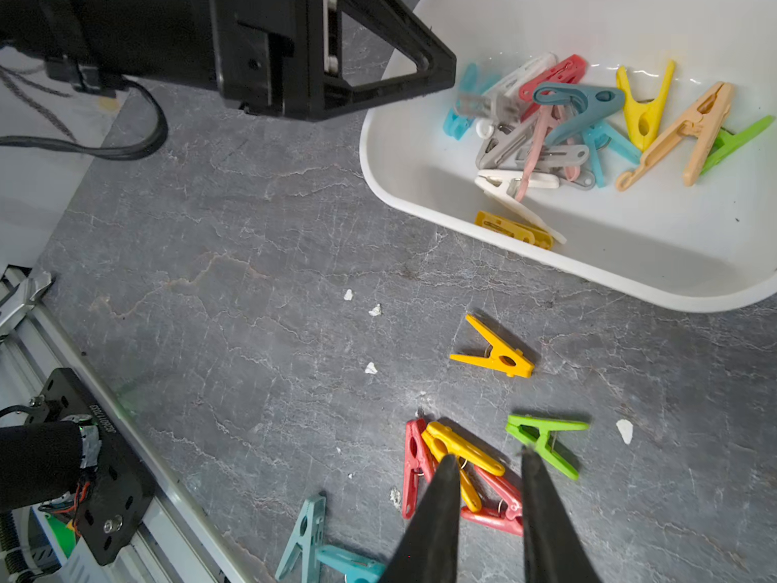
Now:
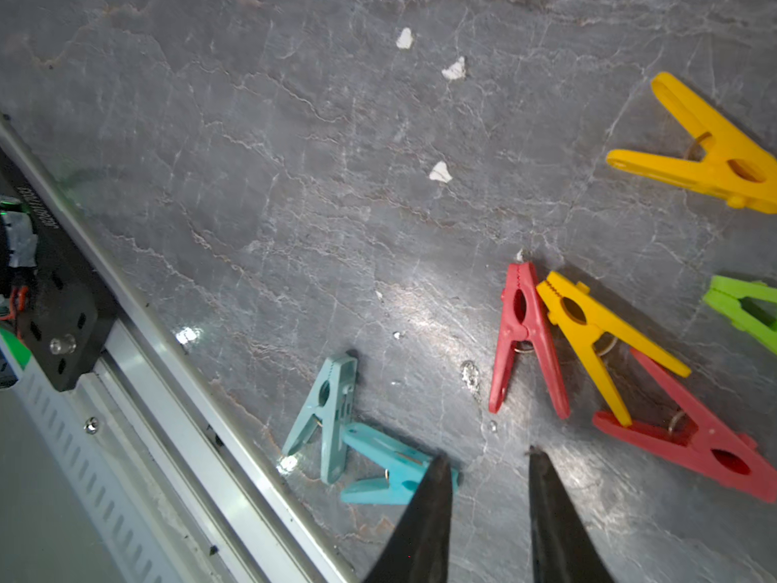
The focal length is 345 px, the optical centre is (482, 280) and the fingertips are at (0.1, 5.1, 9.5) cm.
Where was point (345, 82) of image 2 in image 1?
[316, 319]
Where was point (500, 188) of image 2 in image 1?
[403, 375]
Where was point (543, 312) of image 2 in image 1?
[425, 448]
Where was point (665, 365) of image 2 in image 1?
[488, 471]
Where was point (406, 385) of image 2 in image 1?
[357, 510]
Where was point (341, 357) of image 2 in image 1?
[315, 497]
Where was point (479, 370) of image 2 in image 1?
[400, 491]
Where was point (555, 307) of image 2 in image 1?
[431, 445]
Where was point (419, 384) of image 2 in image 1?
[365, 508]
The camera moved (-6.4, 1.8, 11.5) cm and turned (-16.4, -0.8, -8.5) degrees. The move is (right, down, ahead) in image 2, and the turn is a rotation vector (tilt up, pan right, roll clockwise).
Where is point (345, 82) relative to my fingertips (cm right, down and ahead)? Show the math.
Same point in image 1: (316, 319)
Lens distortion: small, but non-square pixels can throw off triangulation
Depth by eye ≈ 16.5 cm
Right of the camera ≈ -6.6 cm
Down from the camera ≈ -8.9 cm
Offset = (right, down, depth) - fingertips = (-6.6, -8.9, 16.5) - (0.1, 5.1, 9.5) = (-6.7, -14.0, 7.0) cm
Between the fingers? no
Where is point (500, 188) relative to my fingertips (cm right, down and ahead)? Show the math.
Same point in image 1: (403, 375)
Lens distortion: small
With the camera's turn undone = (403, 375) rotated by (16.4, 0.8, 8.5) degrees = (405, 262)
Parallax in x = 405 - 500 = -95 px
Pixels from centre = 405 - 482 = -77 px
Depth = (focal length × move right - pixels from centre × move ahead) / parallax = (345 × (-6.4) - (-77) × 11.5) / (-95) = (-2208 - (-885.5)) / (-95) = -1322.5 / (-95) = 13.9 cm
Right of the camera ≈ 0.7 cm
Down from the camera ≈ -3.5 cm
Offset = (right, down, depth) - fingertips = (0.7, -3.5, 13.9) - (0.1, 5.1, 9.5) = (0.6, -8.6, 4.4) cm
Between the fingers? no
